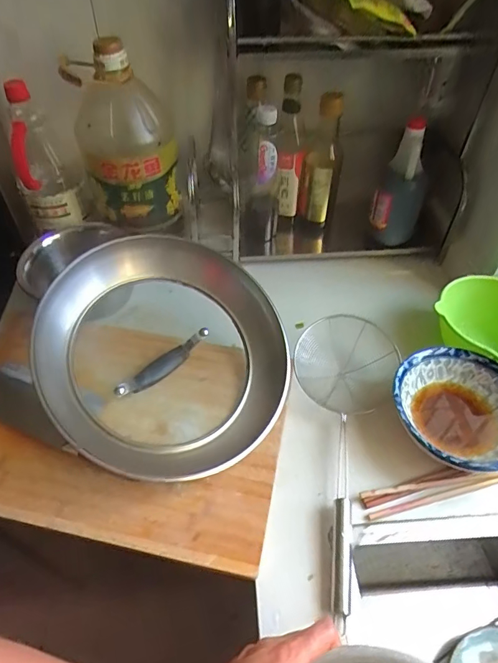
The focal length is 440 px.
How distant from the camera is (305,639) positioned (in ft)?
1.224

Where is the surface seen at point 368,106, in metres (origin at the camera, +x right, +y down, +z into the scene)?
(0.202, -0.381, 0.752)

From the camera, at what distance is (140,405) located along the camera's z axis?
61.5 centimetres

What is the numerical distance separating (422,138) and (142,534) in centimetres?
68.8

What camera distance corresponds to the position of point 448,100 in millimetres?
674

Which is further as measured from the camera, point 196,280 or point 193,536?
point 196,280

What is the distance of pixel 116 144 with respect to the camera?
2.363ft

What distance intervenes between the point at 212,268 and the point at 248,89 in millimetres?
303

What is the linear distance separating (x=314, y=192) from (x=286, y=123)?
0.127 metres

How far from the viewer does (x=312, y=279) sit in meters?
0.823

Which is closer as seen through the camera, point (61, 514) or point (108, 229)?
point (61, 514)

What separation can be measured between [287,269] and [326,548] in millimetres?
482

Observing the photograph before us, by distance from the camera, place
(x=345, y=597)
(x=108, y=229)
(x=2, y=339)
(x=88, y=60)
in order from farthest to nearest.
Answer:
1. (x=108, y=229)
2. (x=2, y=339)
3. (x=88, y=60)
4. (x=345, y=597)

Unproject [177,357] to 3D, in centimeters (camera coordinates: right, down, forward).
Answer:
(-10.5, 3.9, 65.3)

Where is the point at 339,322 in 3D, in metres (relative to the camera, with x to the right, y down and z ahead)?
(0.136, -0.014, 0.667)

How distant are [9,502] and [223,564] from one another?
267 millimetres

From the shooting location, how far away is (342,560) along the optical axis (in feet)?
1.616

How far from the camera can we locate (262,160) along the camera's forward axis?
723 mm

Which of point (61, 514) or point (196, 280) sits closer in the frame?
point (61, 514)

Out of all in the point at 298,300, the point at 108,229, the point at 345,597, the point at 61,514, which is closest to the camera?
the point at 345,597

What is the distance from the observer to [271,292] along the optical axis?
2.716 feet

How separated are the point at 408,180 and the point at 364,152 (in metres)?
0.153

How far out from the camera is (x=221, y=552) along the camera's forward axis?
500 mm
